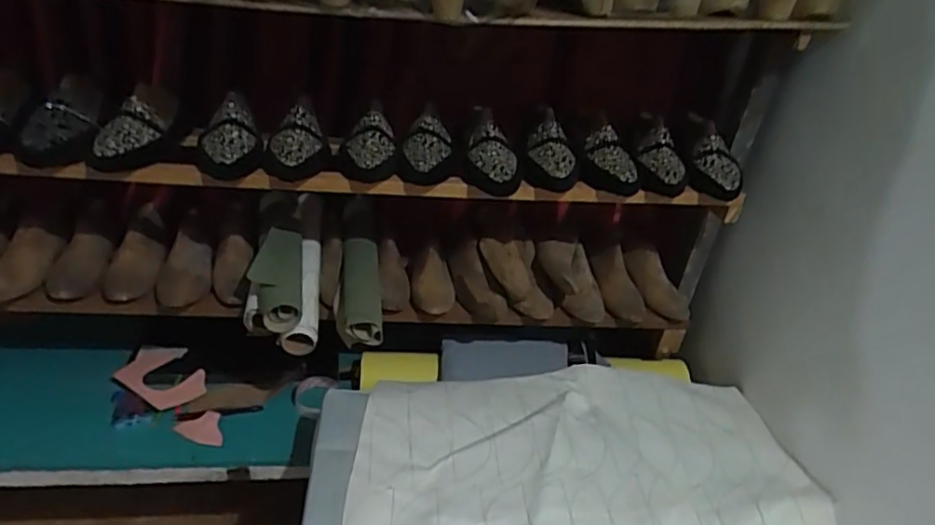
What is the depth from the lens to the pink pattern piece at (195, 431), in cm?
100.8
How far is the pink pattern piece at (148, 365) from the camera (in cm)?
108.8
